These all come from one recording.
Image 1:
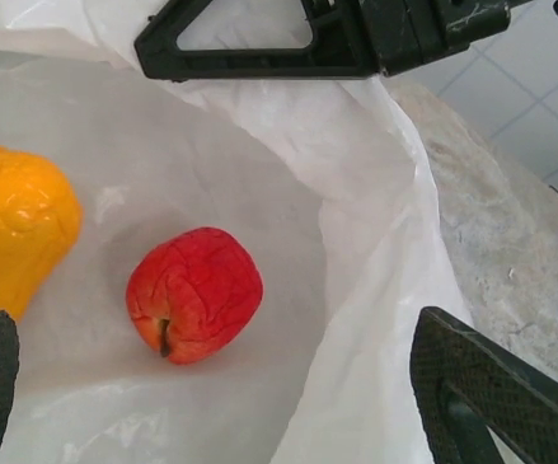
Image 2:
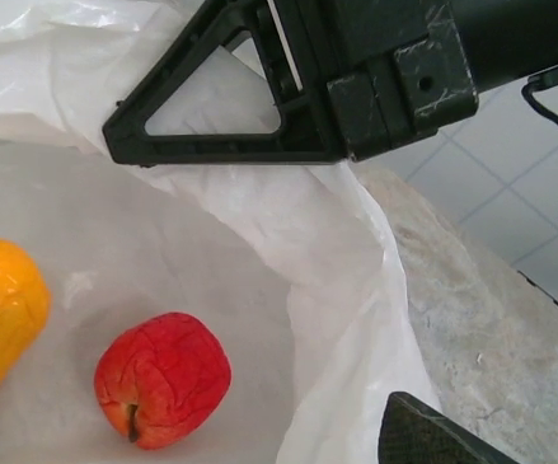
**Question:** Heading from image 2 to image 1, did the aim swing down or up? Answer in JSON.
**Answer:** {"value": "down"}

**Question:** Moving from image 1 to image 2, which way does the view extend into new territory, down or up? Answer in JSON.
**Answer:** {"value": "up"}

